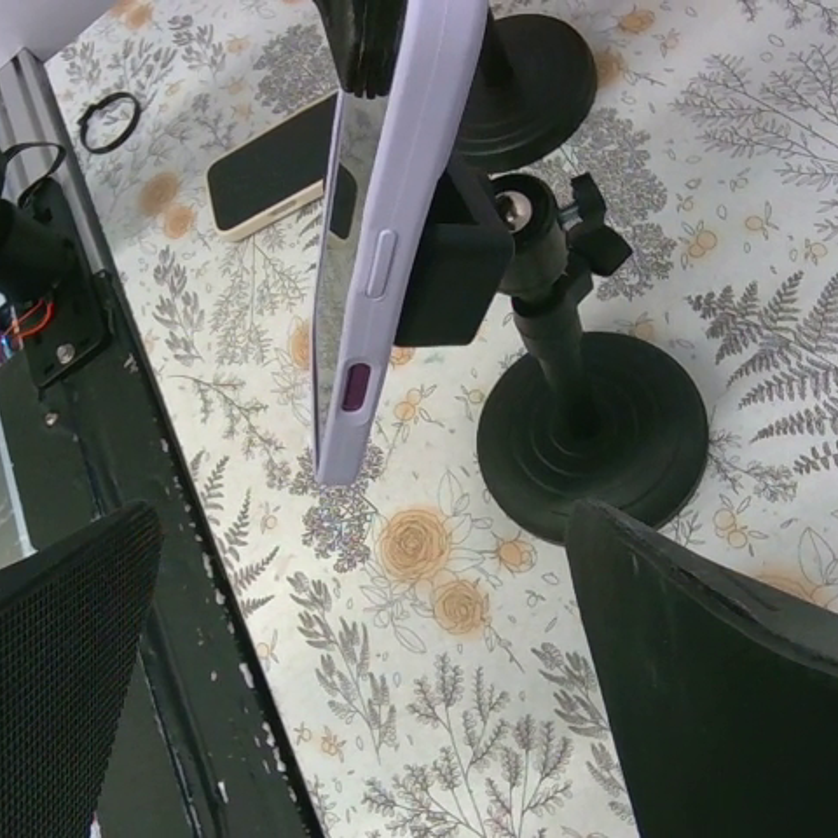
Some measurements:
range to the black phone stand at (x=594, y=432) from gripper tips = 24.2 centimeters
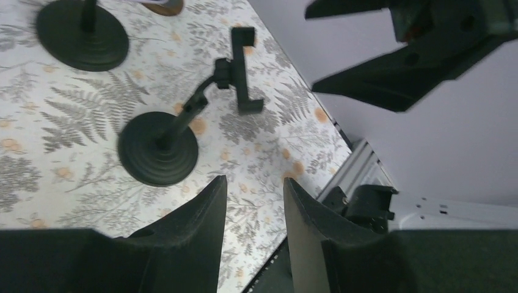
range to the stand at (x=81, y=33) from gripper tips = 37.0 centimeters
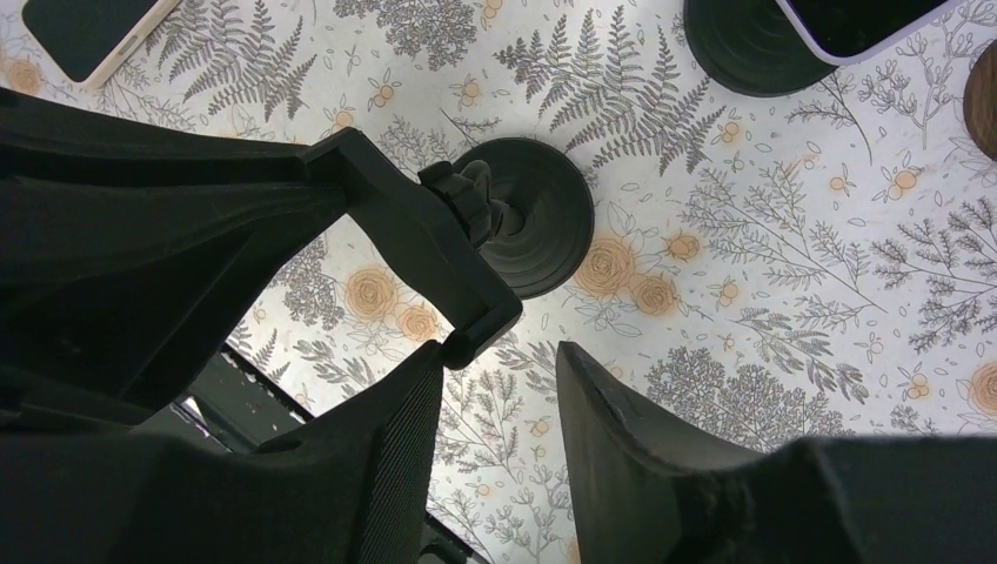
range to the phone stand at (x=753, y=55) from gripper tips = 28.5 centimeters
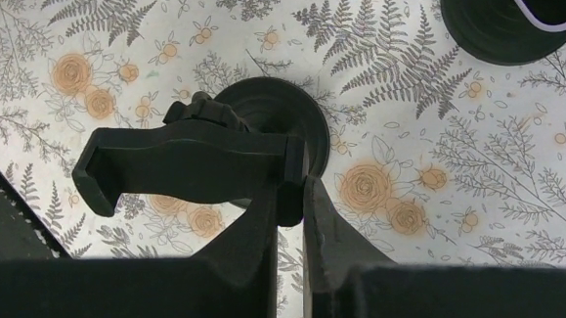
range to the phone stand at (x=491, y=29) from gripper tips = 26.9 centimeters
